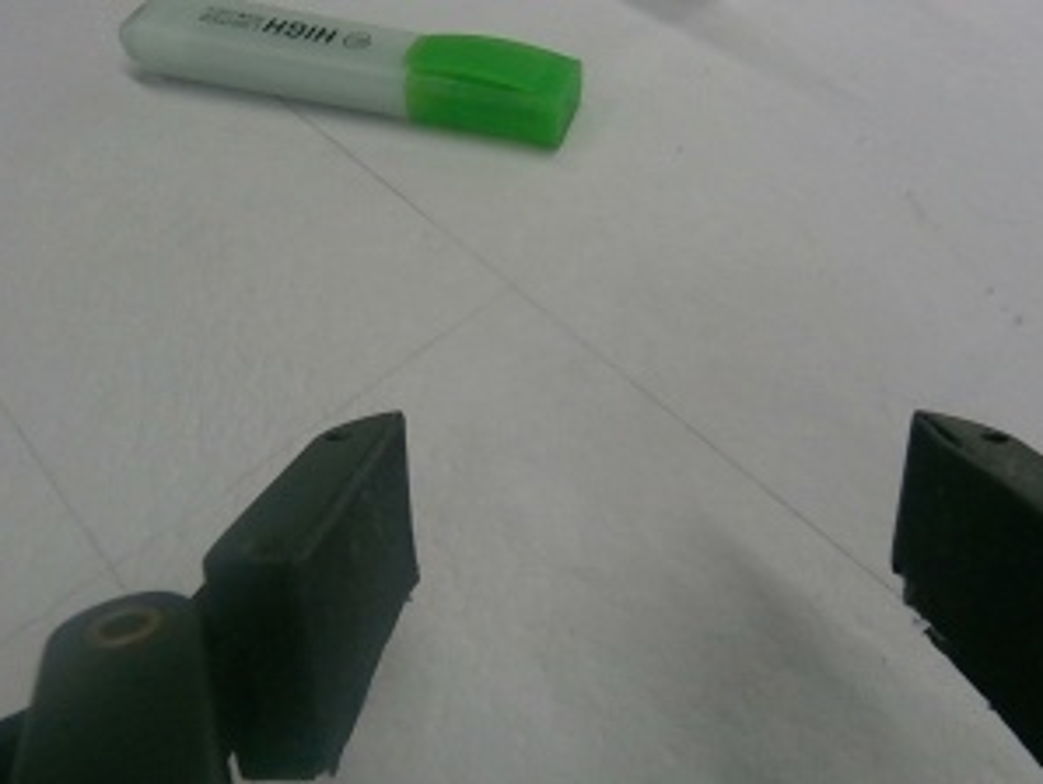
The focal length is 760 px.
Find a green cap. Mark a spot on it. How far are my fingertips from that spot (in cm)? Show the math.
Where the fingertips would meet: at (646, 463), depth ~ 11.2 cm
Green cap: at (491, 85), depth ~ 18.2 cm
Ahead = object depth - fingertip depth = 18.2 - 11.2 = 7.0 cm
Right of the fingertips ~ -3.2 cm
Down from the fingertips ~ -8.6 cm
Distance = sqrt(ahead**2 + right**2 + down**2) = sqrt(7.0**2 + (-3.2)**2 + (-8.6)**2) = 11.5 cm
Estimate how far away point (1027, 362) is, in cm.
15.9
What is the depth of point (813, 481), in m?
0.14
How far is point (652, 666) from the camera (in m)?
0.12
